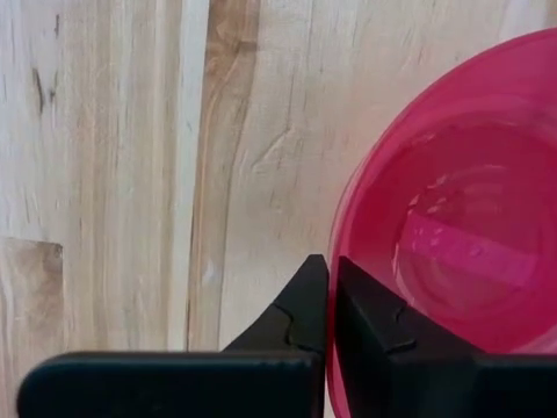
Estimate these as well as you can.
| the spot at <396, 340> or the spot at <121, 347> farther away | The spot at <121, 347>. |
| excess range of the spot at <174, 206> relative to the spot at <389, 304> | 2.3 inches. |
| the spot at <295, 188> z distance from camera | 5.1 inches. |
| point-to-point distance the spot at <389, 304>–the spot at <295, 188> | 2.5 inches. |
